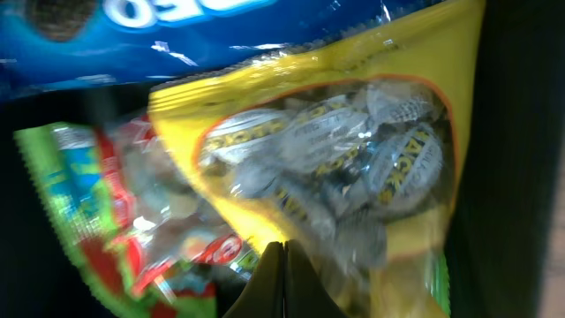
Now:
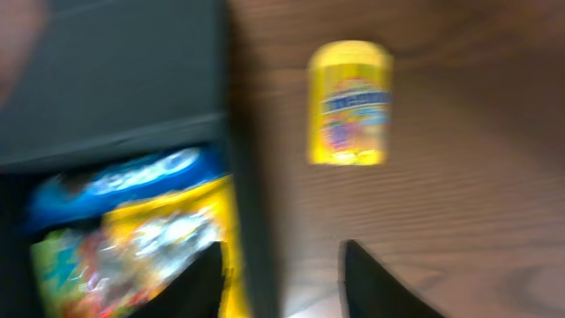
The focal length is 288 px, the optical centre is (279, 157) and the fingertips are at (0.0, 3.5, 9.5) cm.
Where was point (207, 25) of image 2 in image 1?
out of view
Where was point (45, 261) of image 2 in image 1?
[44, 161]
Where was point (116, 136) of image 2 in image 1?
out of view
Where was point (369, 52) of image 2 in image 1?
out of view
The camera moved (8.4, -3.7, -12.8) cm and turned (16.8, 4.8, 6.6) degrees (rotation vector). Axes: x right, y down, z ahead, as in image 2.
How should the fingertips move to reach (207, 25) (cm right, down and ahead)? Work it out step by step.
In image 1: out of view, so can't triangulate
Depth ≈ 24.0 cm
Right of the camera = (x - centre x) · depth / focal length = (207 - 279) · 24.0 / 288 = -6.0 cm
Down from the camera = (y - centre y) · depth / focal length = (25 - 157) · 24.0 / 288 = -11.0 cm
Offset = (right, down, depth) - fingertips = (-6.0, -11.0, 24.0) - (0.0, 3.5, 9.5) = (-6.0, -14.5, 14.5) cm
Between the fingers? no
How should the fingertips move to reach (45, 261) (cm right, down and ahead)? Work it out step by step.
In image 1: (44, 161)
Lens distortion: small
With the camera's turn undone = (44, 161) rotated by (-16.8, -4.8, -6.6) degrees = (-10, 286)
Parallax in x = -10 - 45 = -55 px
Pixels from centre = -10 - 279 = -289 px
Depth = (focal length · move right - pixels from centre · move ahead) / parallax = (288 · 8.4 - (-289) · (-12.8)) / (-55) = (2419.2 - 3699.2) / (-55) = -1280 / (-55) = 23.3 cm
Right of the camera ≈ -19.3 cm
Down from the camera ≈ 8.5 cm
Offset = (right, down, depth) - fingertips = (-19.3, 8.5, 23.3) - (0.0, 3.5, 9.5) = (-19.3, 5.0, 13.8) cm
Between the fingers? no
